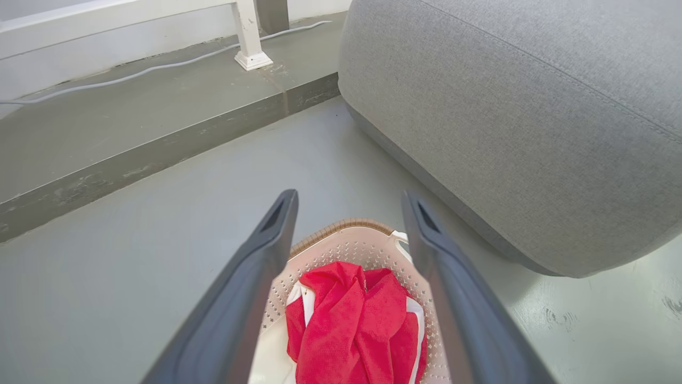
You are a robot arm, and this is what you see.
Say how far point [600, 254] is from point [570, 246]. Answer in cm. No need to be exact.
Straight line: 3 centimetres.
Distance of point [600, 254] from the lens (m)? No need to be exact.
0.29 metres.
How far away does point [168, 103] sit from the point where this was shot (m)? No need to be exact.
0.53 metres.
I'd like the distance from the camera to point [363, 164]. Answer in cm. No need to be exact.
58 centimetres, roughly.
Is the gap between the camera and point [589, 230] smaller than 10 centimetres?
no
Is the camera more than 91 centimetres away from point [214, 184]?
no
